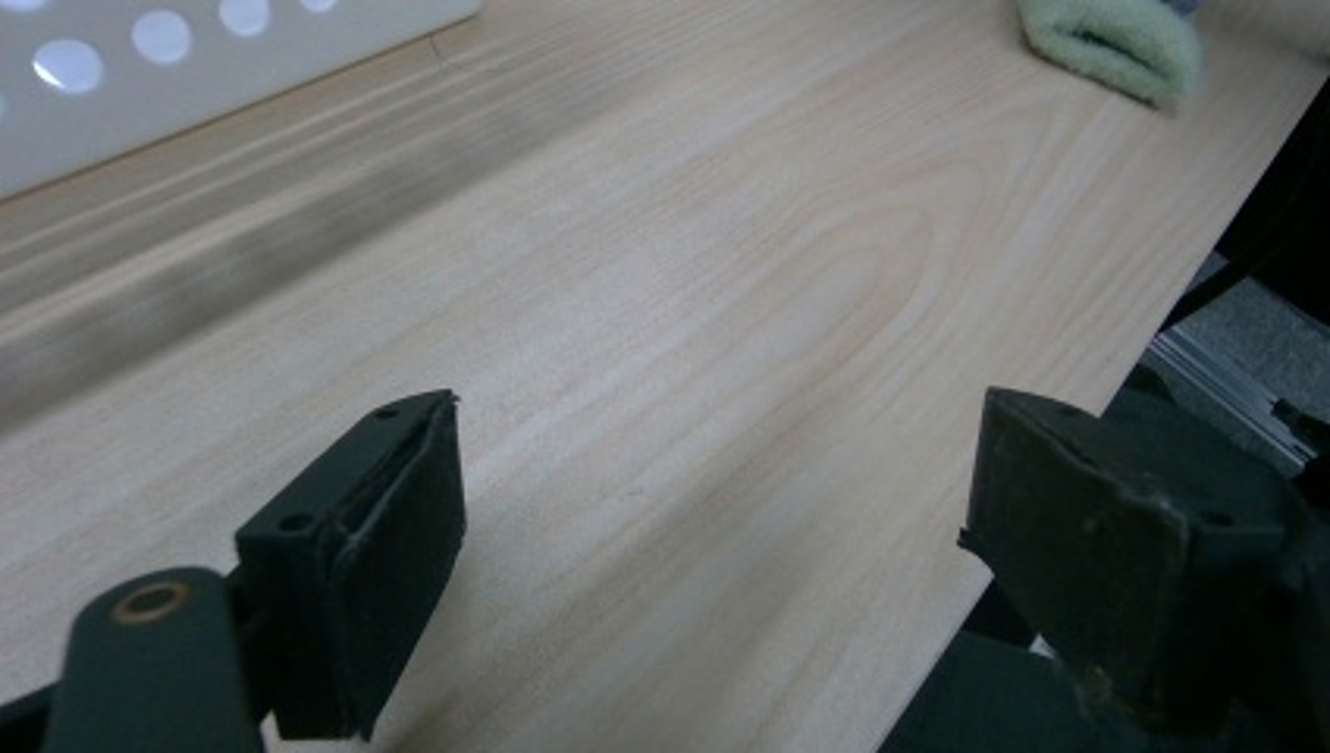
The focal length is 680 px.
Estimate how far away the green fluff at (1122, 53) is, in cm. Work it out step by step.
Real size: about 4.9 cm
Edges: (1039, 53), (1199, 53)
Size in pixels = 1199 - 1039 = 160 px
Distance = focal length * real size / size in pixels = 680 * 4.9 / 160 = 20.8 cm
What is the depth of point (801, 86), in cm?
18.8
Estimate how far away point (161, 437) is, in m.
0.108
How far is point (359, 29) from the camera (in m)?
0.145
